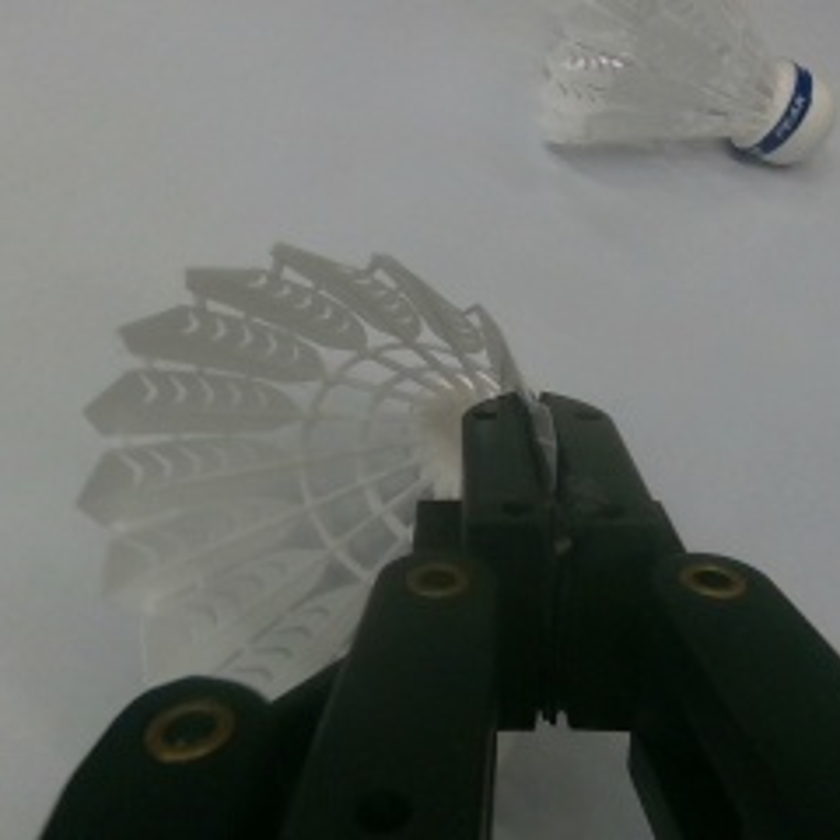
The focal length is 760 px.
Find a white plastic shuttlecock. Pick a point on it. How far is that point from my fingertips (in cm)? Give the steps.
Where the fingertips would meet: at (513, 463), depth ~ 11.2 cm
White plastic shuttlecock: at (663, 68), depth ~ 19.4 cm
Forward = object depth - fingertip depth = 19.4 - 11.2 = 8.2 cm
Right of the fingertips ~ 4.5 cm
Down from the fingertips ~ -9.6 cm
Straight-line distance = sqrt(forward**2 + right**2 + down**2) = sqrt(8.2**2 + 4.5**2 + (-9.6)**2) = 13.4 cm
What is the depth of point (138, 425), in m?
0.155
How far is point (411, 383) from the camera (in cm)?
16.8
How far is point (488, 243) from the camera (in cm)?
19.9
